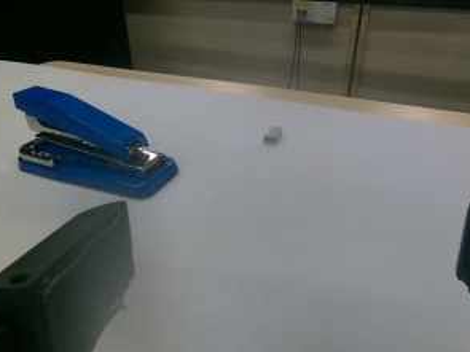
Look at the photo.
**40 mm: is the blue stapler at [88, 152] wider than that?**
yes

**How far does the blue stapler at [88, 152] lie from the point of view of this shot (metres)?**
0.269 m

